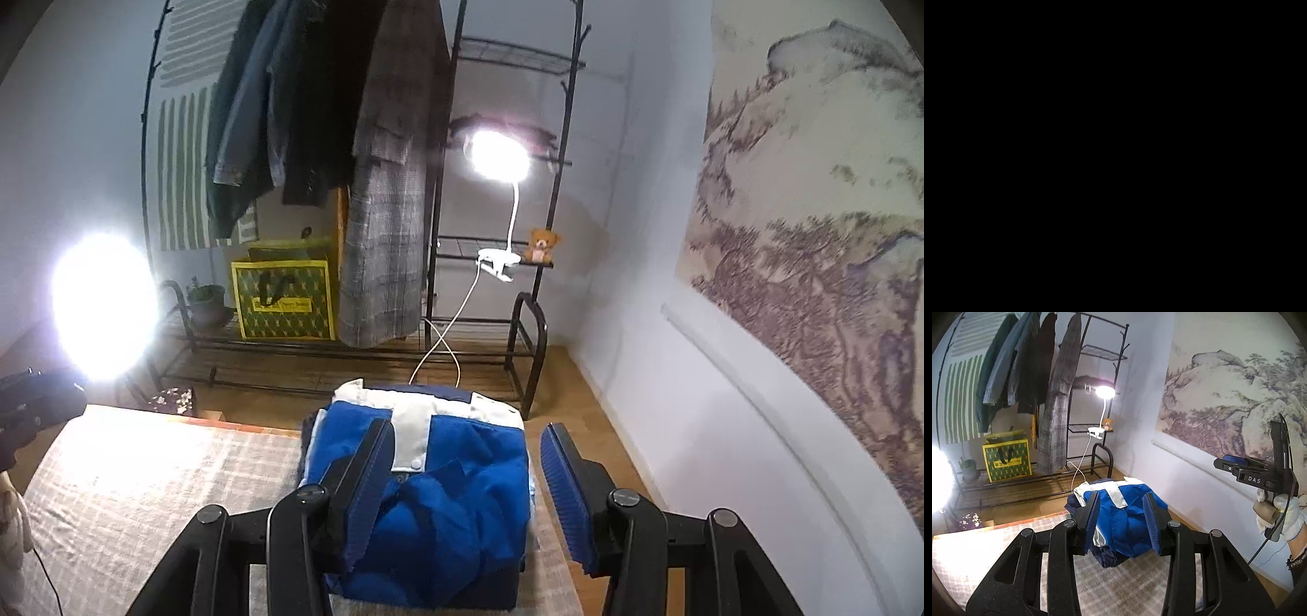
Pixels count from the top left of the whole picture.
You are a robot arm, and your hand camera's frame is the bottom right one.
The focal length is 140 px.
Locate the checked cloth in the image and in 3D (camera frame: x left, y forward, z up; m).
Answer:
(1120, 581), at (0.002, 0.320, -0.365)

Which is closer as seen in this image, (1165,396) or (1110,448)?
(1165,396)

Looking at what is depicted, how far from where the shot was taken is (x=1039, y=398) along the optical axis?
586mm

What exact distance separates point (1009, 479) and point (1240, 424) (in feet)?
4.912

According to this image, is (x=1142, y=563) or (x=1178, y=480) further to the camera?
(x=1178, y=480)

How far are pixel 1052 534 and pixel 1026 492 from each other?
1.183m

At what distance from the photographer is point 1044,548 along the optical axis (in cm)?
6.1

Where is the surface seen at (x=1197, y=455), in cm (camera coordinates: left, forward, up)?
(-53.8, 90.9, 3.1)

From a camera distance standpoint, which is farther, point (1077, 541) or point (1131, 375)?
point (1131, 375)

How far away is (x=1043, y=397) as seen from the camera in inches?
24.04

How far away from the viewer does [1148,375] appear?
1151 millimetres

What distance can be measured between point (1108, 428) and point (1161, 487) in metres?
0.684

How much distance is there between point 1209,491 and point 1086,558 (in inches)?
34.91

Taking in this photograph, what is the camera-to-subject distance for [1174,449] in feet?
3.502

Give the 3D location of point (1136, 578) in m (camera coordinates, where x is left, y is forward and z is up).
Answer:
(-0.051, 0.339, -0.374)

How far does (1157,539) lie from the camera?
72mm

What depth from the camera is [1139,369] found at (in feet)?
4.024

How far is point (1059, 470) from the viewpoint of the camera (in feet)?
4.379
